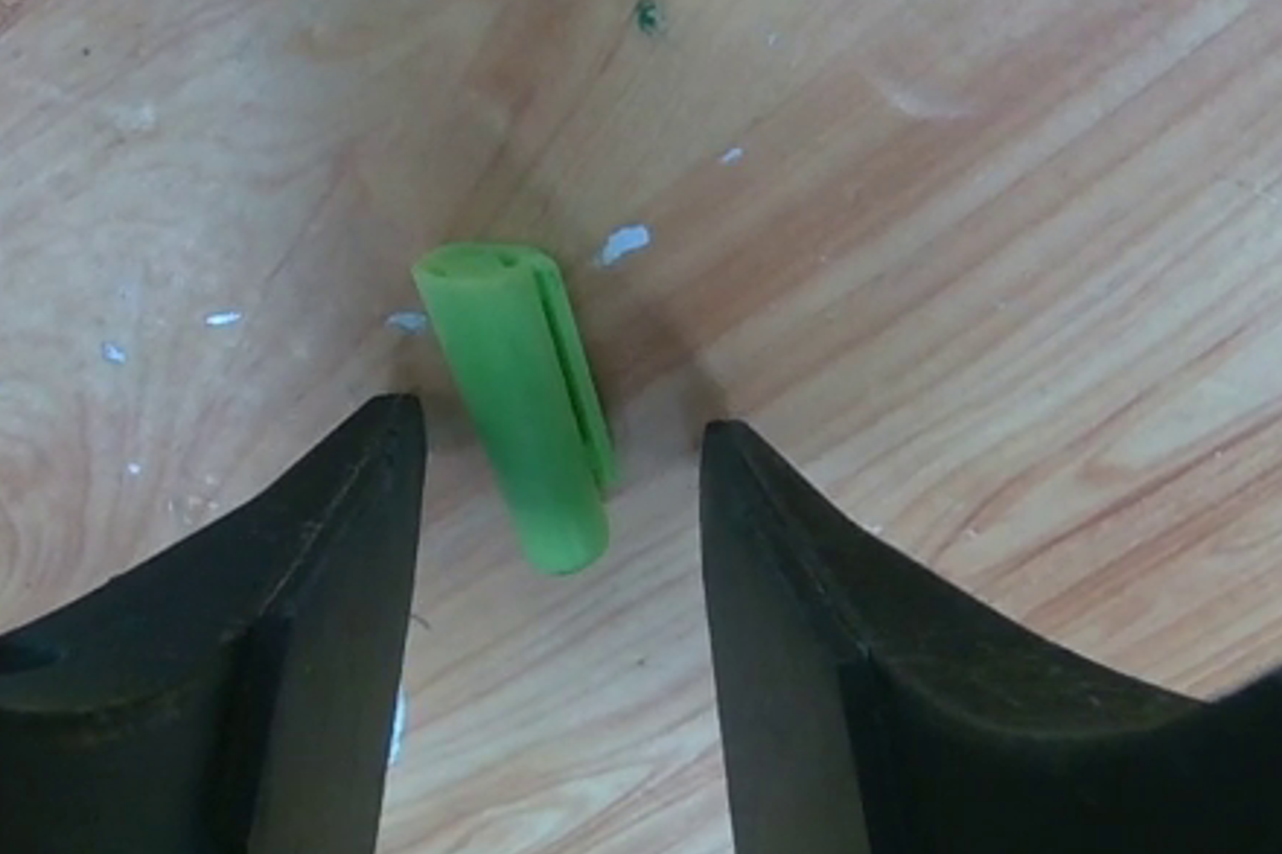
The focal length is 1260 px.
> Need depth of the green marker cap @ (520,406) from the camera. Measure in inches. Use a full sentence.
Looking through the camera, the green marker cap @ (520,406) is about 5.5in away.
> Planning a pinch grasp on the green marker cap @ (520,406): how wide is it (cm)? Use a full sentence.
The green marker cap @ (520,406) is approximately 1.4cm in width.
